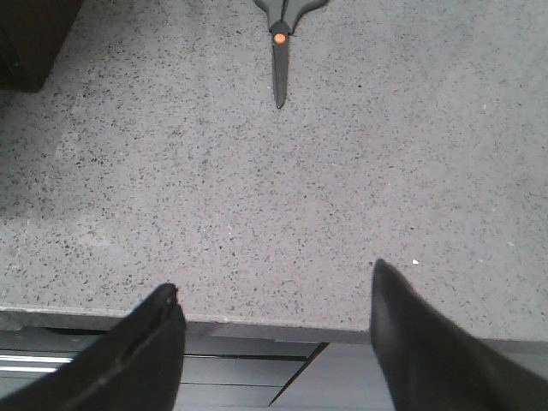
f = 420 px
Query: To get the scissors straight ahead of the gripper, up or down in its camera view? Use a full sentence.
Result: In the wrist camera frame, the gripper points at the scissors by going up.
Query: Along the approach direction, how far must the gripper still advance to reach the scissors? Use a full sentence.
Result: Only counting the approach direction, the scissors is forward of the fingertip plane by 33.6 cm.
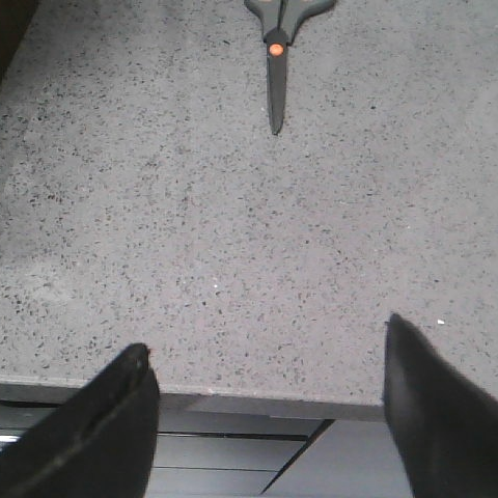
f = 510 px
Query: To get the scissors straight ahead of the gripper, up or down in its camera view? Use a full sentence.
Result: In the wrist camera frame, the gripper points at the scissors by going up.
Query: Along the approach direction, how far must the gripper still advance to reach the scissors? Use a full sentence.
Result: Only counting the approach direction, the scissors is forward of the fingertip plane by 33.7 cm.
